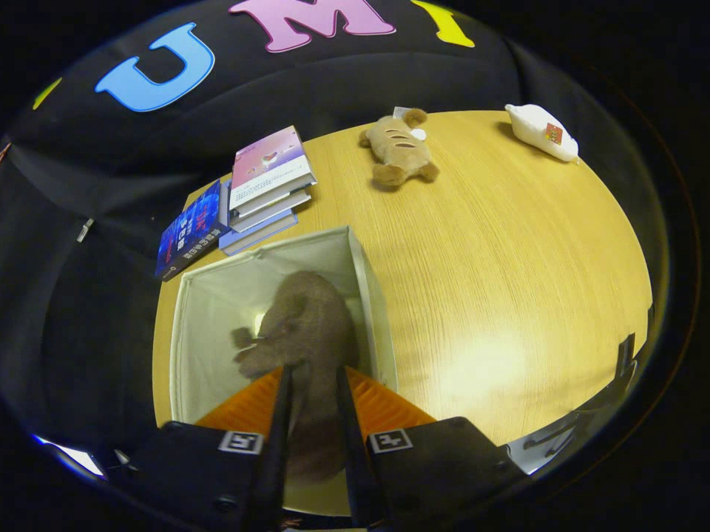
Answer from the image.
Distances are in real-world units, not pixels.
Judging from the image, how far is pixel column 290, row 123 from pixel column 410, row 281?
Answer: It's about 59.0 centimeters.
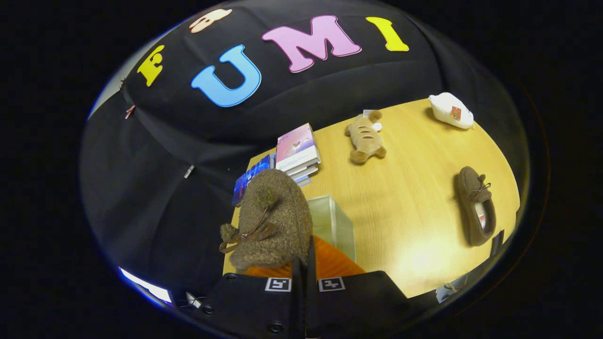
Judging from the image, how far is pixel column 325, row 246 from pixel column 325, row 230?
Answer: It's about 11.1 centimeters.
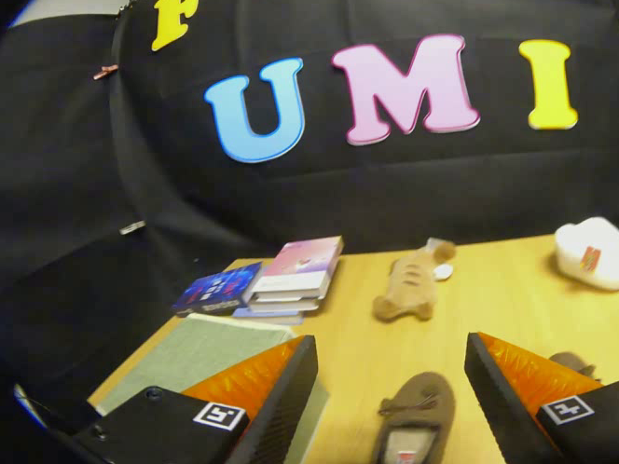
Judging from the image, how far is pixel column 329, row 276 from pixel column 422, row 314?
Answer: It's about 21.3 centimeters.
